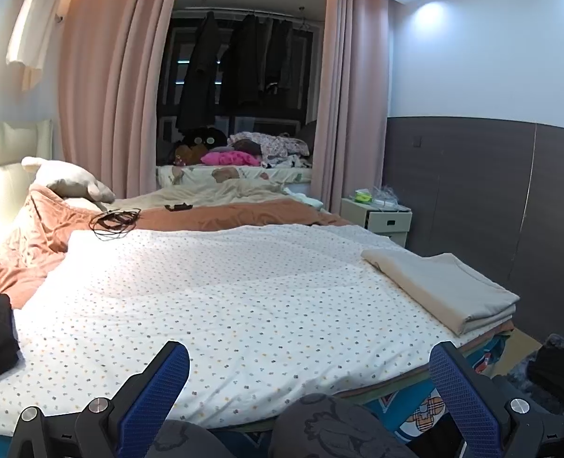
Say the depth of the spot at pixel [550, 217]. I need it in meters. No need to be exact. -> 1.02
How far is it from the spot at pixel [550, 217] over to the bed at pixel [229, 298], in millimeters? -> 1574
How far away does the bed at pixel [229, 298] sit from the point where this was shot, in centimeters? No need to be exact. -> 67
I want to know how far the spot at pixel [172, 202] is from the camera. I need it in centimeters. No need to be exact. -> 151
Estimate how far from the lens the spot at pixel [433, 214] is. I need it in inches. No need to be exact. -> 75
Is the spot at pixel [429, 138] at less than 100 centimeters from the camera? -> No
